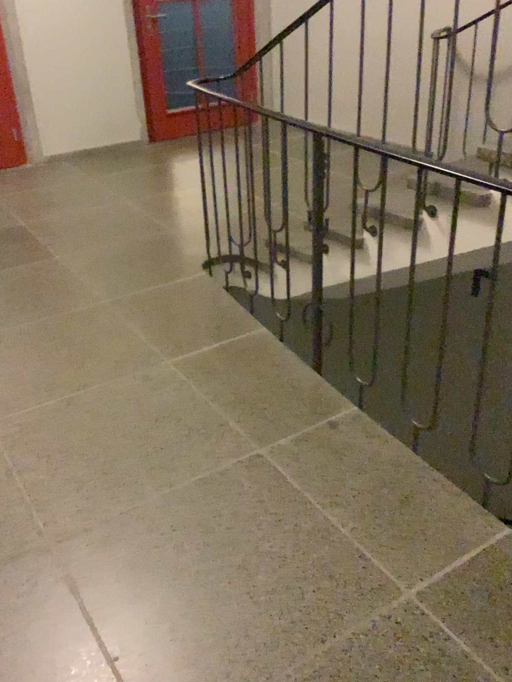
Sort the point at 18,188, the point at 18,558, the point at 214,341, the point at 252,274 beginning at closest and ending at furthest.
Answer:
the point at 18,558 < the point at 214,341 < the point at 252,274 < the point at 18,188

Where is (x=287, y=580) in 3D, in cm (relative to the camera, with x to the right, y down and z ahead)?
(8, 61, 176)

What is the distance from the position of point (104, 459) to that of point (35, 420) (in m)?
0.36

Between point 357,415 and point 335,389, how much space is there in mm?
148

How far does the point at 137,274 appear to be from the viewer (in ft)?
11.4

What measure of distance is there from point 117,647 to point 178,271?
2.16m

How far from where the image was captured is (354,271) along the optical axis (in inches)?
104

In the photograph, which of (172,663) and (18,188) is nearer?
(172,663)

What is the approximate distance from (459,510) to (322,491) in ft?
1.28

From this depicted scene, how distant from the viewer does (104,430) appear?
92.0 inches

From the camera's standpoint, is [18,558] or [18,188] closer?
[18,558]

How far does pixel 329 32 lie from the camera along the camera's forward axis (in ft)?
8.88

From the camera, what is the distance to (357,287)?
2.49m

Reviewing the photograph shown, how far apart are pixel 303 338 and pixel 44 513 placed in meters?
1.26

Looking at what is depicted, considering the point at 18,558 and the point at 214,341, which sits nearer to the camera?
the point at 18,558

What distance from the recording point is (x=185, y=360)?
2.73 metres

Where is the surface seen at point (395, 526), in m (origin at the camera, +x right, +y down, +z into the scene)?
(0.39, 0.51, 1.91)

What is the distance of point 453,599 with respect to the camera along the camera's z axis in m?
1.69

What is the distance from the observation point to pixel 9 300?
10.7 ft

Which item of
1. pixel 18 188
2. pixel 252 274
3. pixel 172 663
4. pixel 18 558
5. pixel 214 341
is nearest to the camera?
pixel 172 663

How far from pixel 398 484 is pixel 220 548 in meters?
0.57

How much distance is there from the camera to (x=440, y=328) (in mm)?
2066

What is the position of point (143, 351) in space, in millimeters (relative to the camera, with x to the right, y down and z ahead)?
(-462, 41, 2802)
